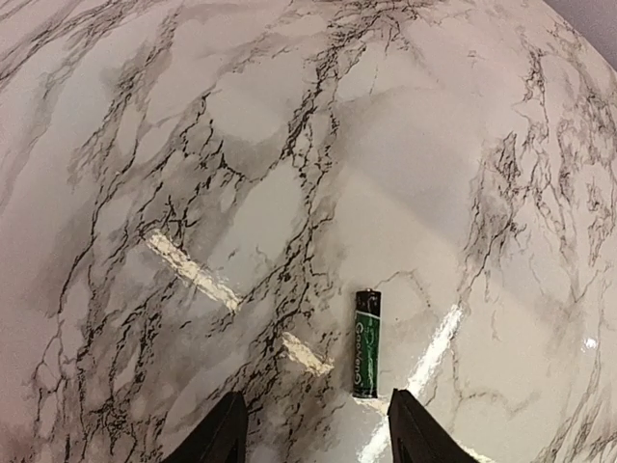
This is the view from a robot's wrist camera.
Can you tell me which is farther away, the green-and-black battery at <366, 341> or pixel <140, 26>? Pixel <140, 26>.
I want to know how far pixel <170, 28> is from the green-and-black battery at <366, 341>. 0.20 m.
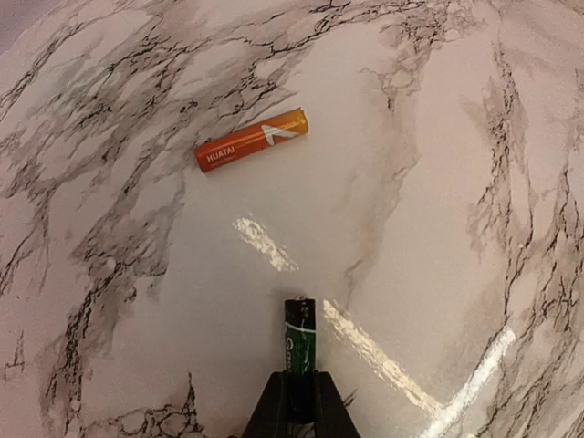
I want to know how far the red-orange battery at <252, 140> is from pixel <442, 121>. 0.08 m.
